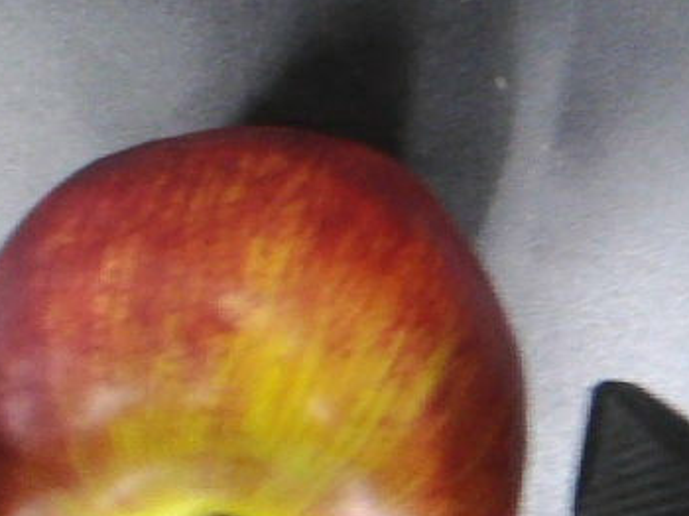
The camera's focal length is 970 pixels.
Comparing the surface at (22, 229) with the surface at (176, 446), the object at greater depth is the surface at (22, 229).
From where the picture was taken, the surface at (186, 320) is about 101 millimeters away.
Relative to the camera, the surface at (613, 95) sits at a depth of 154 millimeters.
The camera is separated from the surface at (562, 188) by 162 millimeters.
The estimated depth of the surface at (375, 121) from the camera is 162 millimeters.
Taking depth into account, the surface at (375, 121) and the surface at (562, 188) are 32 millimeters apart.
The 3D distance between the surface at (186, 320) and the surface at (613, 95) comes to 85 millimeters.
